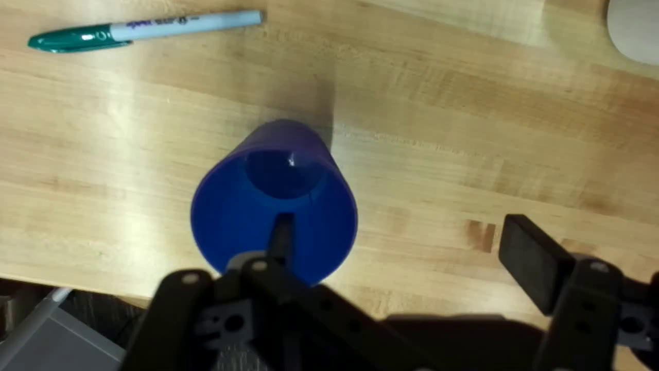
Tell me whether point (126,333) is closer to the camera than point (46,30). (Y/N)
N
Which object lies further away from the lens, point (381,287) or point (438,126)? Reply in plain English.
Of the two, point (381,287) and point (438,126), the farther is point (381,287).
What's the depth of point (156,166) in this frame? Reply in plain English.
Point (156,166) is at a depth of 27.7 centimetres.
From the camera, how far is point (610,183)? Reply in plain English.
From the viewpoint of this photo, point (610,183) is 29.9 centimetres away.
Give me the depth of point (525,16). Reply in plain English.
The depth of point (525,16) is 24.7 centimetres.
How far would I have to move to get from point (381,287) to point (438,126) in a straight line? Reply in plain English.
The actual distance between point (381,287) and point (438,126) is close to 14.8 centimetres.
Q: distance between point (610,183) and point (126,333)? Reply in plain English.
In the real scene, point (610,183) and point (126,333) are separated by 165.4 centimetres, point to point.
